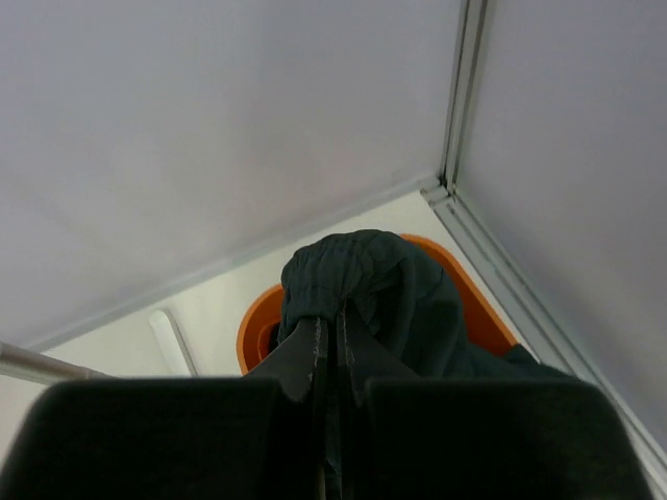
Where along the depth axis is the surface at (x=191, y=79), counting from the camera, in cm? Around 45.3cm
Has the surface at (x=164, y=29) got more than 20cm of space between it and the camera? Yes
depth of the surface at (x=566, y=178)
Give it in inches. Around 19.6in
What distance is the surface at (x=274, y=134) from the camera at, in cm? Around 55.9cm
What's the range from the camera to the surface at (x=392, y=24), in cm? Around 49.9cm
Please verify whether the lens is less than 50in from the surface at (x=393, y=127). Yes
